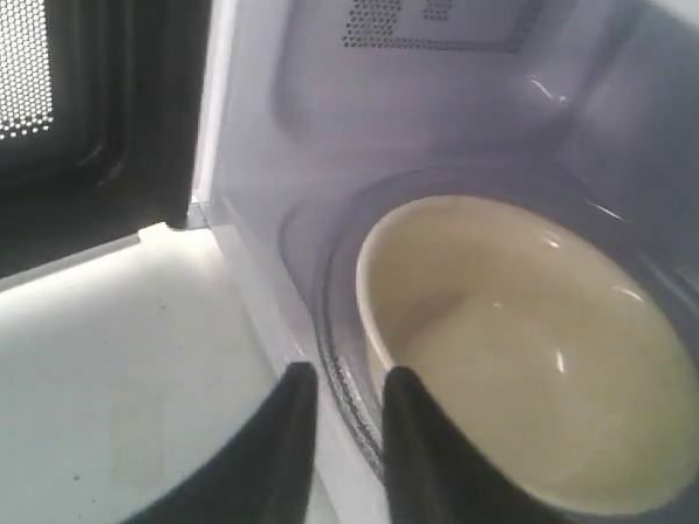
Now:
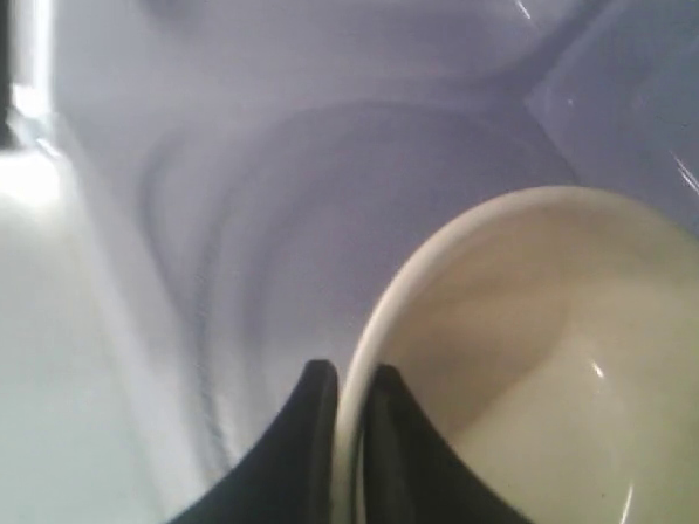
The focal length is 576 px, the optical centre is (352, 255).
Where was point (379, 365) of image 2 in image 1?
on the gripper
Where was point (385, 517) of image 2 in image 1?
on the gripper
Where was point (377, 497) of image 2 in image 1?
on the gripper
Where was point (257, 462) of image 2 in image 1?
on the gripper
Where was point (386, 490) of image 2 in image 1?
on the gripper
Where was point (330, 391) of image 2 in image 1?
on the gripper
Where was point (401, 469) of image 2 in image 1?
on the gripper
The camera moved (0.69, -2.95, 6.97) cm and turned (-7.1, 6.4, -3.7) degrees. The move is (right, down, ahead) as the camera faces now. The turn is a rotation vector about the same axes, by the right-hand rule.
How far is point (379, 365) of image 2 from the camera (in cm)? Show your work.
Same point in image 1: it moves with the camera, so can't triangulate
Estimated depth: about 11.6 cm
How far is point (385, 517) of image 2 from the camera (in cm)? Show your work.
Same point in image 1: it moves with the camera, so can't triangulate
Estimated depth: about 7.1 cm
